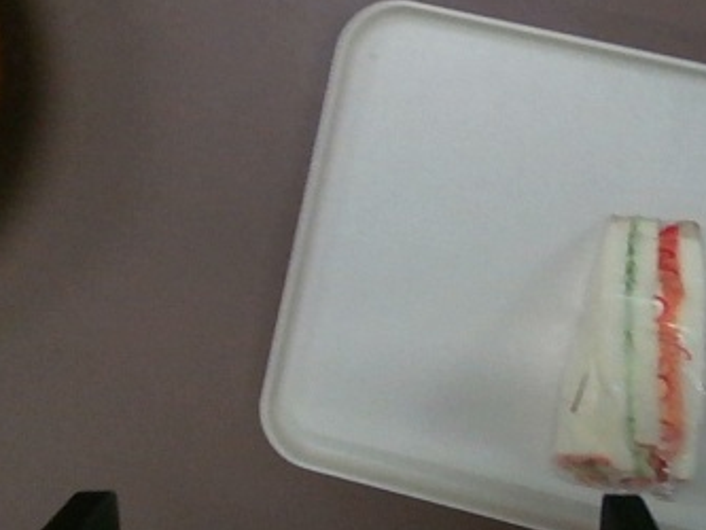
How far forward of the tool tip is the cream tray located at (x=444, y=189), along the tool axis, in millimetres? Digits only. 302
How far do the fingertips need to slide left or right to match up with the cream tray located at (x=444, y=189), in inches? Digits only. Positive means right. 0.9
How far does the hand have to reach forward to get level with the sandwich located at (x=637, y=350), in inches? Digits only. 8.6
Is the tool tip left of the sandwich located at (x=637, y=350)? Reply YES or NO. YES.
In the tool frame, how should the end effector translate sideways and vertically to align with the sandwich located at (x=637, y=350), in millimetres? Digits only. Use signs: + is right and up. [112, -37]
